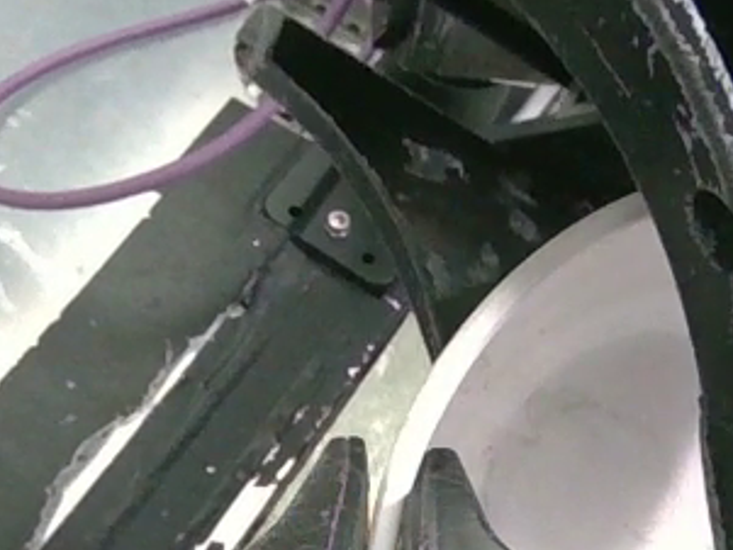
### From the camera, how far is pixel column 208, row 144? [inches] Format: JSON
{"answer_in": 20}

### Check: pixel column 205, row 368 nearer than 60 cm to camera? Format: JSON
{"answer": true}

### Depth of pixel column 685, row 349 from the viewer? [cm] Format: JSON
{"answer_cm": 18}

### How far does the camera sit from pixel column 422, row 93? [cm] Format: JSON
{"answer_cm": 20}

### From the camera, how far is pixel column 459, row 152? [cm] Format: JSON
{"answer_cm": 20}

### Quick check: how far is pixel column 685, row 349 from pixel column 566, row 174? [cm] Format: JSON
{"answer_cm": 4}

